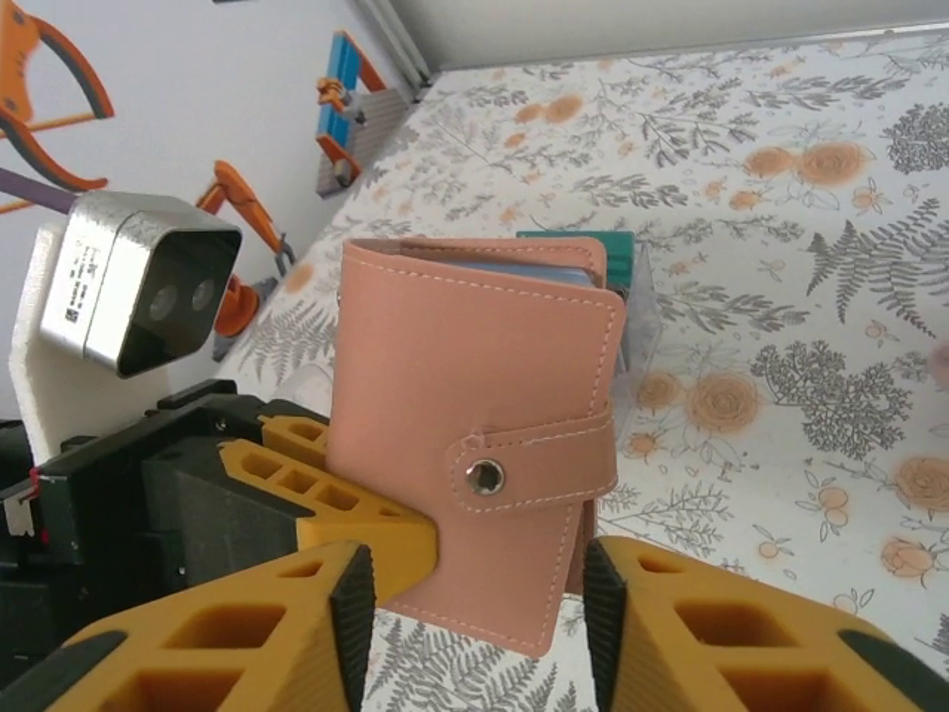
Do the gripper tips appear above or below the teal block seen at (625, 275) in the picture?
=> below
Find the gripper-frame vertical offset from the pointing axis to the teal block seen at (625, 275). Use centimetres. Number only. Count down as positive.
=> 4.4
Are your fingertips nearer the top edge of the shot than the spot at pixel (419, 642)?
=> yes
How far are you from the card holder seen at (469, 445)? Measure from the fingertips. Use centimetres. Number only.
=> 5.6
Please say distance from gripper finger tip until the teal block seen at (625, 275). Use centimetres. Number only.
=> 29.6
